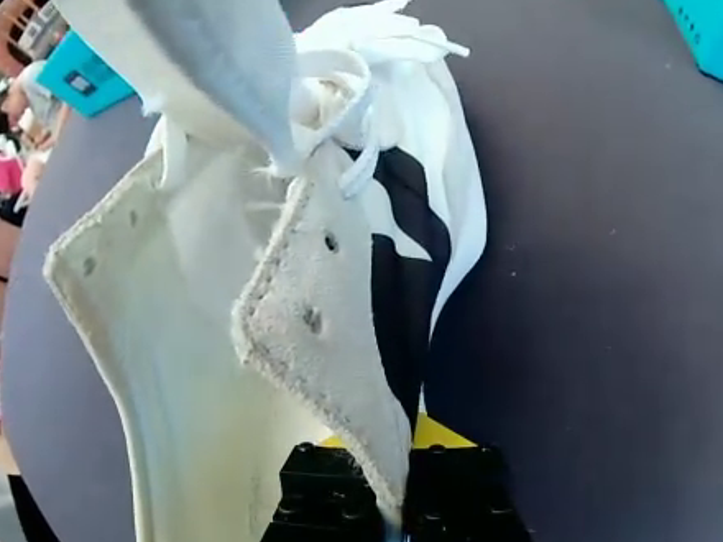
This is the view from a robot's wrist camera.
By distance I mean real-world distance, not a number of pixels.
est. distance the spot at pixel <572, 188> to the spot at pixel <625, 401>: 10.3 cm
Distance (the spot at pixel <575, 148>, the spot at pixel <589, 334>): 9.4 cm
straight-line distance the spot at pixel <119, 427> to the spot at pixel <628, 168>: 38.0 cm
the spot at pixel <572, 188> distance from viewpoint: 14.1 cm
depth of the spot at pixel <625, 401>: 10.9 cm
